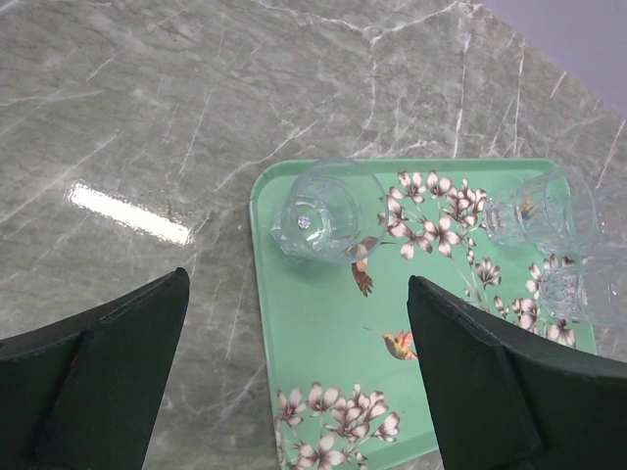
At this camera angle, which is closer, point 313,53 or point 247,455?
point 247,455

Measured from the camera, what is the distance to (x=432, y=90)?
0.467m

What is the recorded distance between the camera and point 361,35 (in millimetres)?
435

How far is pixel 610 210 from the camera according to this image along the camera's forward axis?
0.583 meters

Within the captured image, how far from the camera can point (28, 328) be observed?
0.287m

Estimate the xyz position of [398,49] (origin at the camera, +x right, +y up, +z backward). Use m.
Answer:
(0.102, 0.224, -0.453)

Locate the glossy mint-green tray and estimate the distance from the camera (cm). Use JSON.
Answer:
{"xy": [309, 337], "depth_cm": 36.9}

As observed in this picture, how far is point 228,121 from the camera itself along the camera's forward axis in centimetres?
36.4

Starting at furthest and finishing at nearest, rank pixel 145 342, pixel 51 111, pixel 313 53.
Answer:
pixel 313 53 > pixel 51 111 > pixel 145 342

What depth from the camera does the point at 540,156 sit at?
53.2cm

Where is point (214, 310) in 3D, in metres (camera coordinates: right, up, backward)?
(-0.087, -0.065, -0.341)

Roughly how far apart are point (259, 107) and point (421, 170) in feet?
0.644

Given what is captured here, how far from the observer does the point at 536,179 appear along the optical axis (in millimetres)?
489

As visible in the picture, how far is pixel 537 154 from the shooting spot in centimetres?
53.1

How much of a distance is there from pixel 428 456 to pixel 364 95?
0.402 metres

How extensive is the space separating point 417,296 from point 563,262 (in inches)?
19.44

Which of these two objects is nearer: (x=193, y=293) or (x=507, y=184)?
(x=193, y=293)

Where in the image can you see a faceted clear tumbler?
[328,211]

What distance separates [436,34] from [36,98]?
44.1 cm
